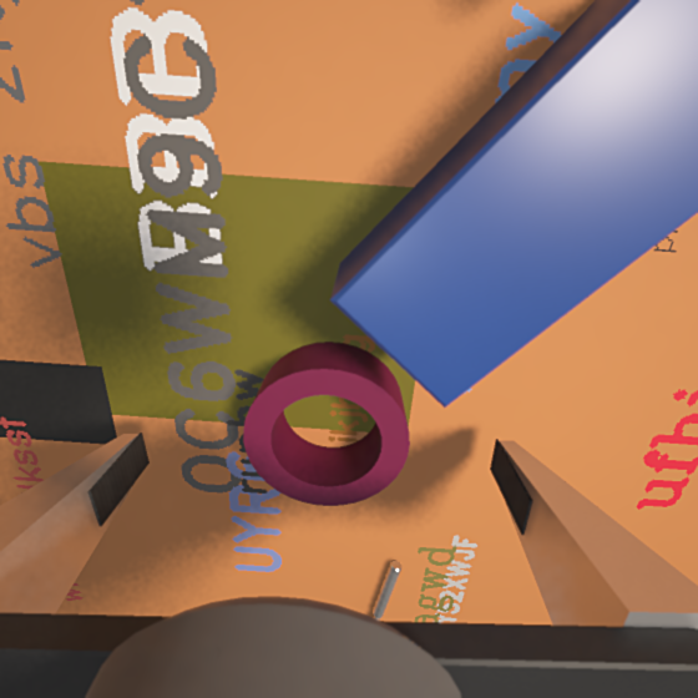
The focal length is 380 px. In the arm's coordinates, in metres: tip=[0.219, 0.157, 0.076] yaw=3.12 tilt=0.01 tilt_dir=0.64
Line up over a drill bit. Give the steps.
Drill bit: at (387, 588)
Going straight down, the gripper lands at: (322, 426)
Gap right in the image ≈ 0.026 m
Gap up in the image ≈ -0.074 m
Image right, in the arm's axes = (cos(yaw), sin(yaw)) = (cos(3.12), sin(3.12)) = (-1.000, 0.022)
Image up, in the arm's axes = (-sin(yaw), cos(yaw)) = (-0.022, -1.000)
Move = gap right × image right + gap up × image up = 0.026 × (-1.000, 0.022) + (-0.074) × (-0.022, -1.000) = (-0.024, 0.075) m
New position = tip + move = (0.219, 0.157) + (-0.024, 0.075) = (0.195, 0.232) m
Distance to move = √((-0.024)² + 0.075²) = 0.079 m
Already lined up (within 0.02 m)? 0.079 ≥ 0.02, so no
